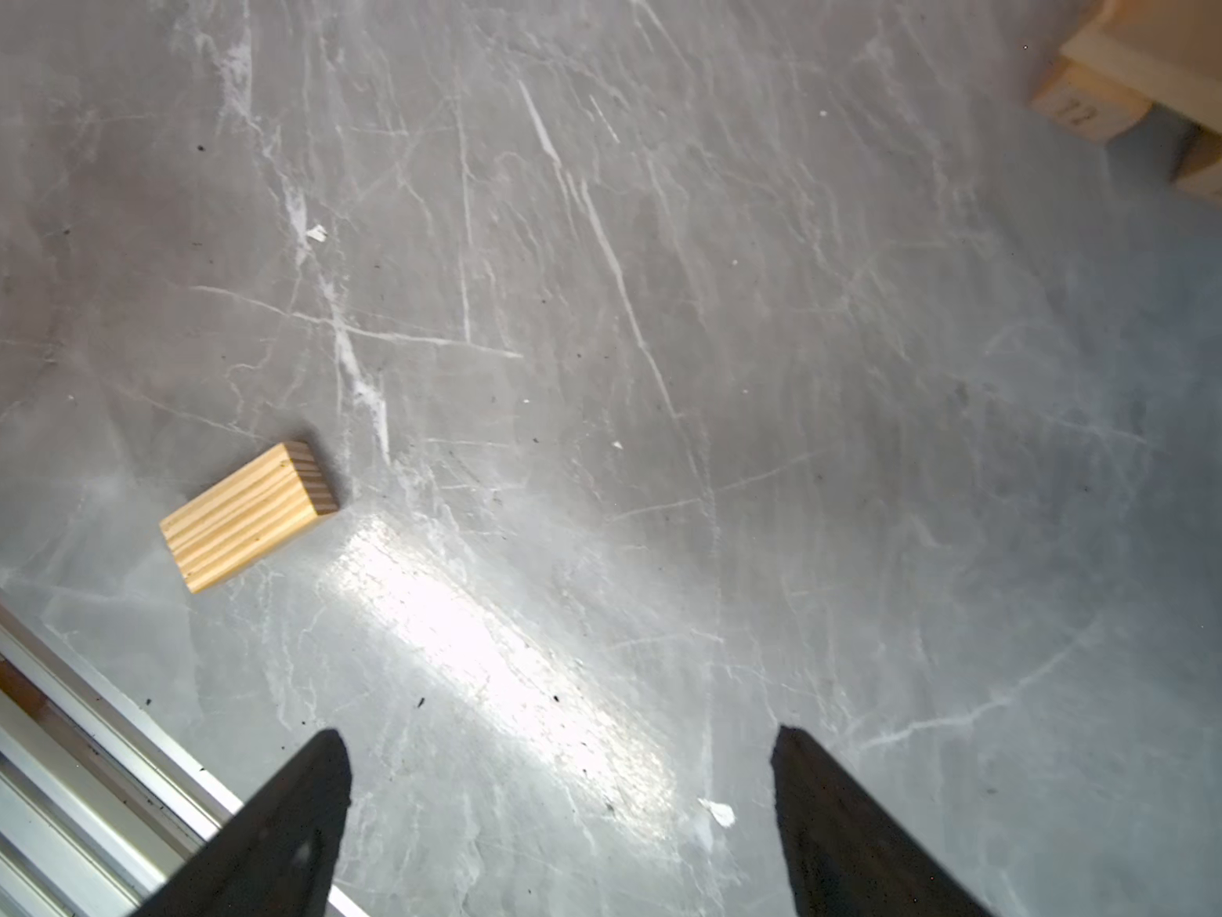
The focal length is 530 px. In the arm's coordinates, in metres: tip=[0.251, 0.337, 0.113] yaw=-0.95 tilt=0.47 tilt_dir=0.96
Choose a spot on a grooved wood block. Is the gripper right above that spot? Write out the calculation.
Grooved wood block: at (265, 504)
Spot straight below the gripper: (599, 597)
Gap right in the image ~ -0.120 m
Gap up in the image ~ 0.032 m
Image right, in the arm's axes = (cos(yaw), sin(yaw)) = (cos(-0.95), sin(-0.95)) = (0.582, -0.813)
Image up, in the arm's axes = (-sin(yaw), cos(yaw)) = (0.813, 0.582)
Move = gap right * image right + gap up * image up = -0.120 * (0.582, -0.813) + 0.032 * (0.813, 0.582) = (-0.044, 0.116) m
Target = tip + move = (0.251, 0.337) + (-0.044, 0.116) = (0.207, 0.453) m
Length of the move = sqrt((-0.044)**2 + 0.116**2) = 0.124 m
Lined up (within 0.02 m)? 0.124 >= 0.02, so no
